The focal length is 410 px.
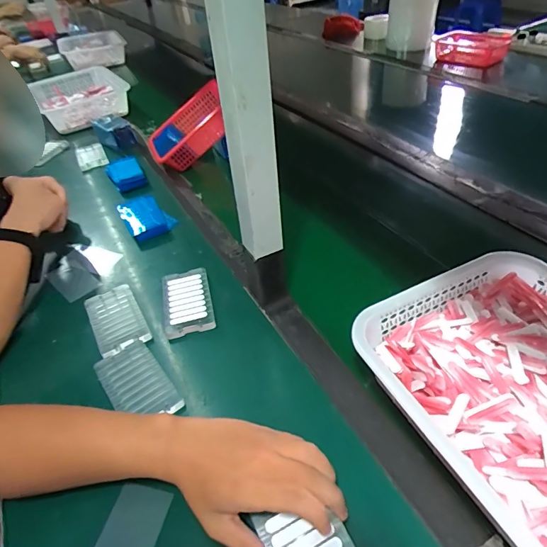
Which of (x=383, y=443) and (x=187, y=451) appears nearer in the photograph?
(x=187, y=451)

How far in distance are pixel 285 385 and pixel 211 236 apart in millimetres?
346

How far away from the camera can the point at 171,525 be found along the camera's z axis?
0.38 meters

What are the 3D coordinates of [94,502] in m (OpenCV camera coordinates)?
(-0.177, 0.227, 0.406)

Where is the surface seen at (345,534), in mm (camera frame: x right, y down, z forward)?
(60, 219, 344)

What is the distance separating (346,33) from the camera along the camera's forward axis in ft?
6.08

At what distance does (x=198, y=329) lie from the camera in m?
0.56

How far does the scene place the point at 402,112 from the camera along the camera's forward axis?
1758 mm

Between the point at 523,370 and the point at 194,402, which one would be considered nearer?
the point at 523,370

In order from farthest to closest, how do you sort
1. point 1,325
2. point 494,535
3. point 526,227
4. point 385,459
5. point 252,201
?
point 526,227, point 1,325, point 252,201, point 385,459, point 494,535

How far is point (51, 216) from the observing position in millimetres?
746

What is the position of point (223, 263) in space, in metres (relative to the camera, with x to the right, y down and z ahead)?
(-0.082, -0.016, 0.675)

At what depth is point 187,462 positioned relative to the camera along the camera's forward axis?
13.91 inches

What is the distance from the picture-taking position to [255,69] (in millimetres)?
376

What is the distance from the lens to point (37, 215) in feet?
2.48

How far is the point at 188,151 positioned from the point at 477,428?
0.76 metres

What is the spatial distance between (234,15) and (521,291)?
443 millimetres

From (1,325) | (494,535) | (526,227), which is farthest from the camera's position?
(526,227)

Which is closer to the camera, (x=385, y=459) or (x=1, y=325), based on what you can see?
(x=385, y=459)

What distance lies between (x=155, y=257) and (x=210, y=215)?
0.470 ft

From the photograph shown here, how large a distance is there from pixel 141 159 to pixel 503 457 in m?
0.95

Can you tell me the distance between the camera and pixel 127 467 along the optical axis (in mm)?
375

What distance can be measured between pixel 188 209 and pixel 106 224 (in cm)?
16.0
